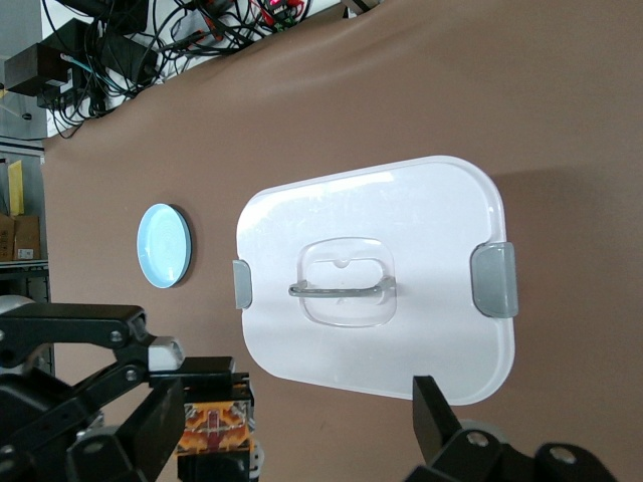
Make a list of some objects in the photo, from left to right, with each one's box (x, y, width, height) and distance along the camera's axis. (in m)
light blue plate: [137, 204, 54, 84], 0.859 m
white plastic storage box: [234, 156, 283, 249], 0.406 m

